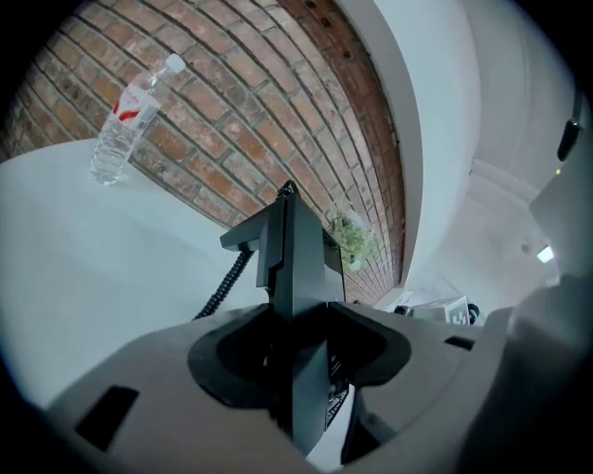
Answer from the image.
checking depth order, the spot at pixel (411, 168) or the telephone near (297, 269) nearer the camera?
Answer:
In this photo, of the spot at pixel (411, 168) and the telephone near (297, 269), the one closer to the camera is the telephone near (297, 269).
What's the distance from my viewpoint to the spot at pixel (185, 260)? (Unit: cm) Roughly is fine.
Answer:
In camera coordinates, the spot at pixel (185, 260) has a depth of 20 cm.
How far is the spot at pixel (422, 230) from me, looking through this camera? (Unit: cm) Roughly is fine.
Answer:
The camera is separated from the spot at pixel (422, 230) by 77 cm.
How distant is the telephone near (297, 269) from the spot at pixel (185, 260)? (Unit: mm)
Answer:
The Euclidean distance from the spot at pixel (185, 260) to the telephone near (297, 269) measures 217 mm.
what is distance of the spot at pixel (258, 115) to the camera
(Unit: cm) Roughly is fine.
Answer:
The distance from the camera to the spot at pixel (258, 115) is 26 cm.
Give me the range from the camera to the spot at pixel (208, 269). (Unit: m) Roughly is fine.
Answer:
The spot at pixel (208, 269) lies at roughly 0.23 m from the camera.
